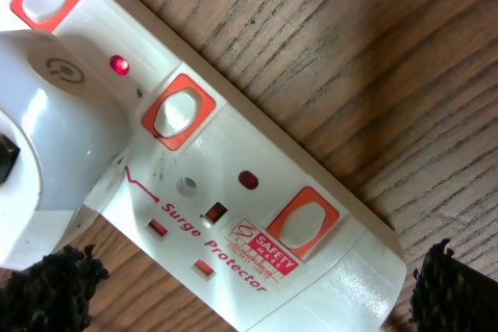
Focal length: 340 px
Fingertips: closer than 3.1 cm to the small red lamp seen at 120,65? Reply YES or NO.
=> NO
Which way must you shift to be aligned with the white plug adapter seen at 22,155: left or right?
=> left
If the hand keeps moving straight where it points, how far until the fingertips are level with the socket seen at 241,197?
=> 2.3 cm
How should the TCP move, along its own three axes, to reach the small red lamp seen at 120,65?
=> 4.3 cm left / 4.9 cm up / 3.5 cm forward
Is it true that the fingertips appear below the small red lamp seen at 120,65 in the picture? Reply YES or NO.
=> YES
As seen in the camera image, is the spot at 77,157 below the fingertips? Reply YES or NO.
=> NO
